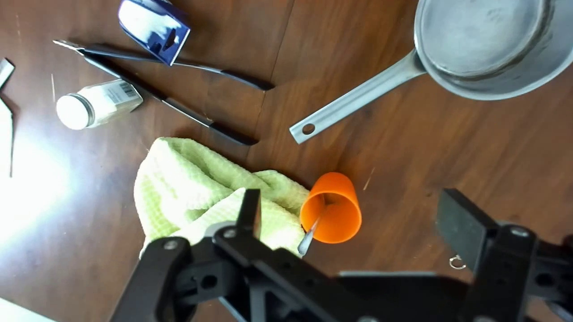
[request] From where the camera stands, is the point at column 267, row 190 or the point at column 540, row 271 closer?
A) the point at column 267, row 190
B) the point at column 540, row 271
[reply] B
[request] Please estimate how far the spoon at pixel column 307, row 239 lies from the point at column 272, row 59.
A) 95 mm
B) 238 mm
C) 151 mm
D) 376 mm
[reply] B
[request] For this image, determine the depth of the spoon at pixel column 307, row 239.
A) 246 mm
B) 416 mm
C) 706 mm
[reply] B
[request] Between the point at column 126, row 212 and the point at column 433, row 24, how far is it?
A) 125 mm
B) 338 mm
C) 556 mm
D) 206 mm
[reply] C
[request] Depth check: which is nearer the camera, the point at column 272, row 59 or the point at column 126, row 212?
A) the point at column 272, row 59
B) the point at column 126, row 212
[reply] A
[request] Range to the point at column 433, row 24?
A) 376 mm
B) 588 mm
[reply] A
